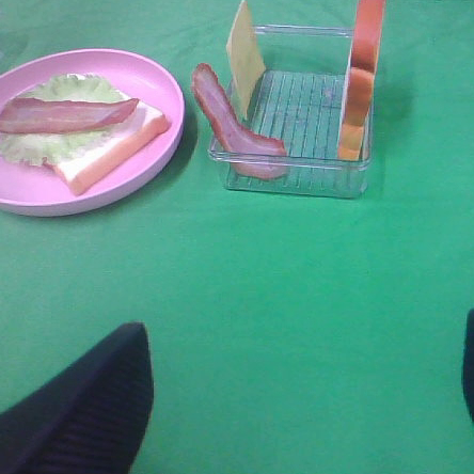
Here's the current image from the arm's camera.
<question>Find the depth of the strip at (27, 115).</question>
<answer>47.4 cm</answer>
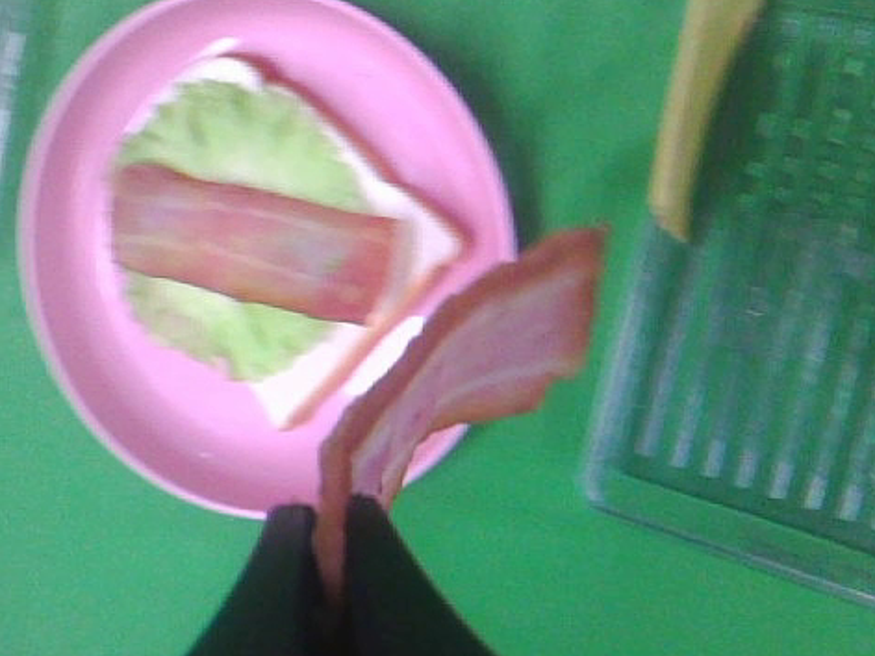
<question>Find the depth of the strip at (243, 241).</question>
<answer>35.9 cm</answer>
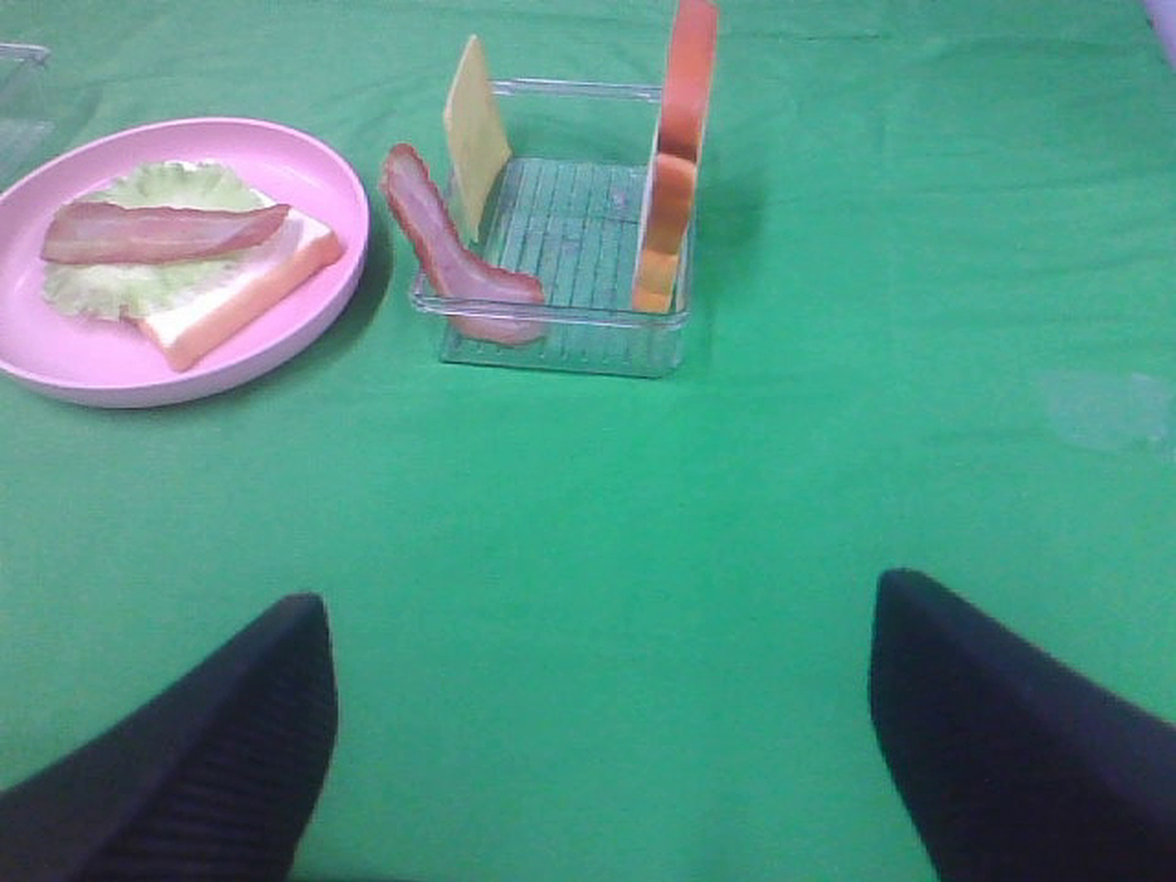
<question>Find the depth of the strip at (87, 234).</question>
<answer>46.8 cm</answer>
